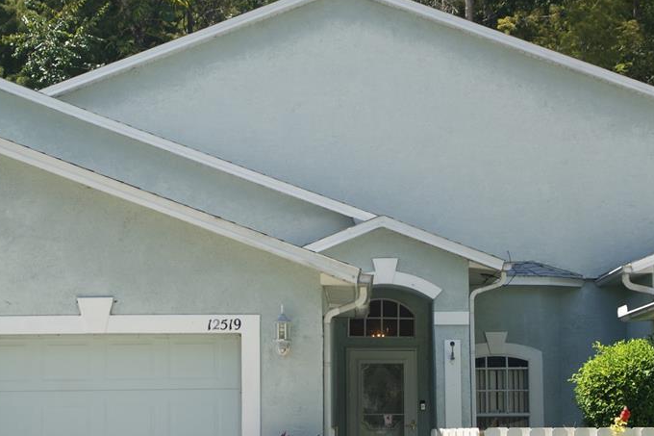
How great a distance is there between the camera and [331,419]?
535 inches

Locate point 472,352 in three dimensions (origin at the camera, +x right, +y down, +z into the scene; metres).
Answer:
(1.97, 1.82, 16.60)

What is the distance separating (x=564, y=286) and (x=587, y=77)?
11.8 ft

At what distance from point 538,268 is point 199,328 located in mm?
8398

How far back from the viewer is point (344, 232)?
53.7ft

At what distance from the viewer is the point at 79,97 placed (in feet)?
67.0

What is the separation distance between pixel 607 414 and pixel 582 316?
3.27 meters

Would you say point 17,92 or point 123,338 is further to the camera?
point 17,92

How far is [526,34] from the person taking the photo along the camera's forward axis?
34.2m

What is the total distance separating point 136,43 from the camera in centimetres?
3474

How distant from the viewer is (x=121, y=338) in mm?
12584

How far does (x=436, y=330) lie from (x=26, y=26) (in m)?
21.1

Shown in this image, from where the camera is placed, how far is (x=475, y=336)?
1905 centimetres

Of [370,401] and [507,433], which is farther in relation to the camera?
[370,401]

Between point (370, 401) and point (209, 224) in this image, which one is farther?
point (370, 401)

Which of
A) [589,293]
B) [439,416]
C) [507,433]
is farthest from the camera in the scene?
[589,293]

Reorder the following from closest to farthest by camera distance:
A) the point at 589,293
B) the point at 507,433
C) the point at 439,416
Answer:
the point at 507,433
the point at 439,416
the point at 589,293

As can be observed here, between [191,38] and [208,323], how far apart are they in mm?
8999

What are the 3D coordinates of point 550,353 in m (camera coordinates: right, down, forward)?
(3.48, 2.11, 19.05)

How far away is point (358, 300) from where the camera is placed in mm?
12906

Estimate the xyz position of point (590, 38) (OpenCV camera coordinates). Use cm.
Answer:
(651, -443, 3037)

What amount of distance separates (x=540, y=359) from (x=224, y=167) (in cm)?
575

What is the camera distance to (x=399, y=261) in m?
16.5
